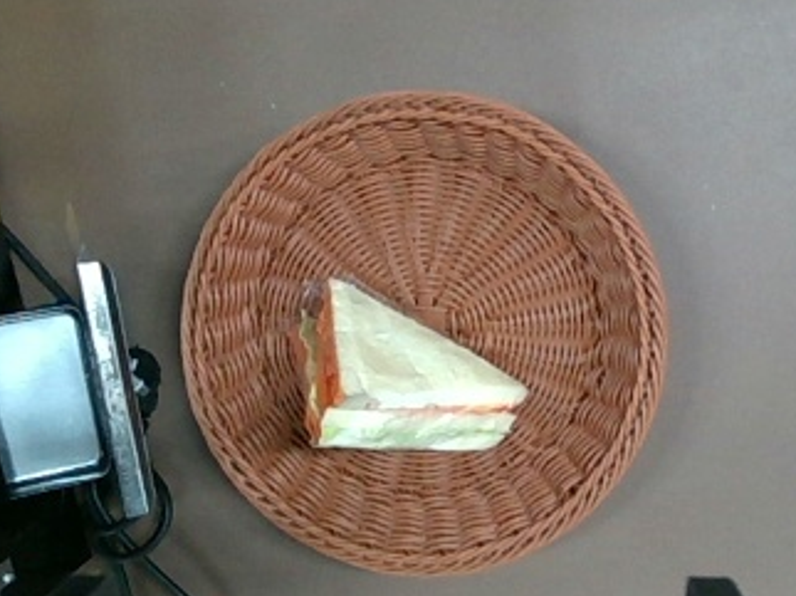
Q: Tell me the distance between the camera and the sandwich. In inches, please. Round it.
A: 20 in.
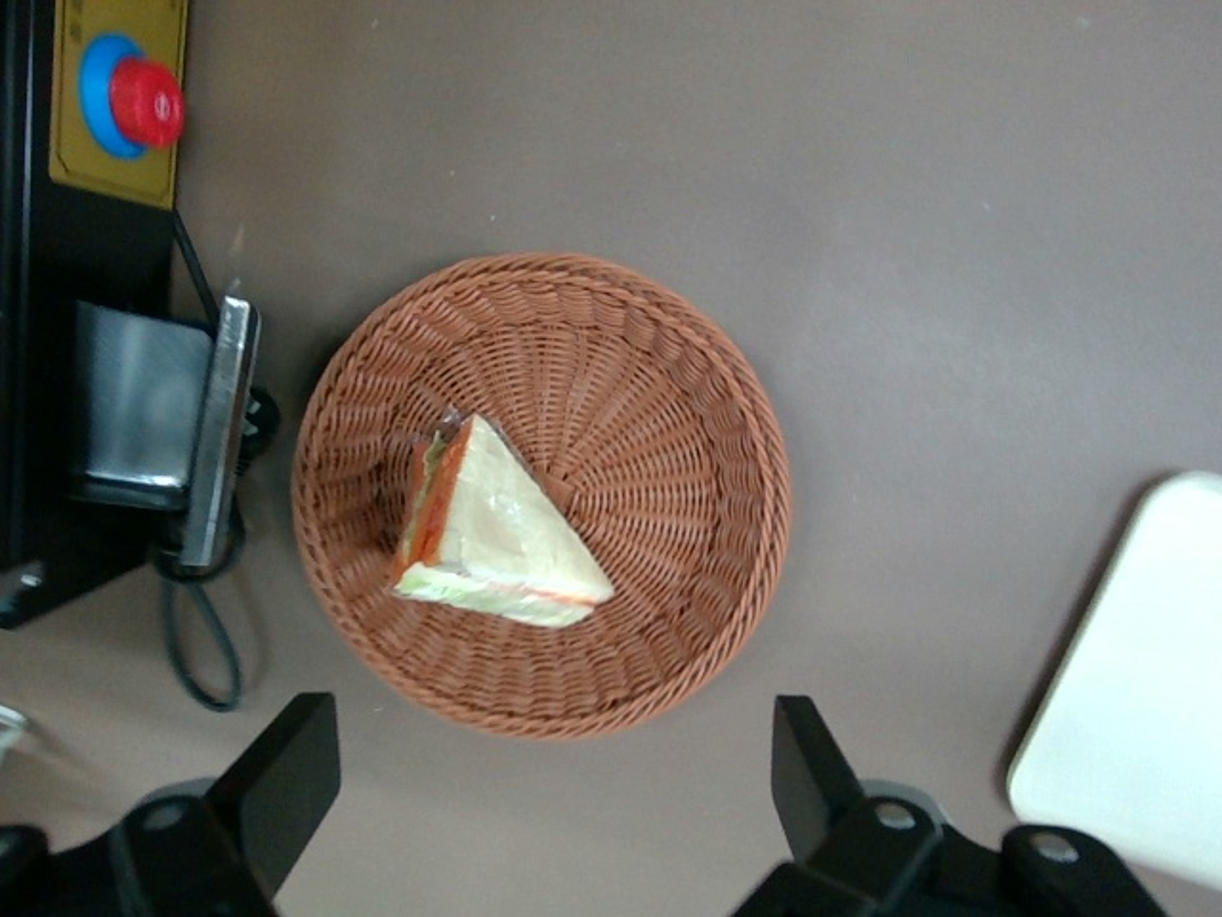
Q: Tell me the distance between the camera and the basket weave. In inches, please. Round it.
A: 18 in.
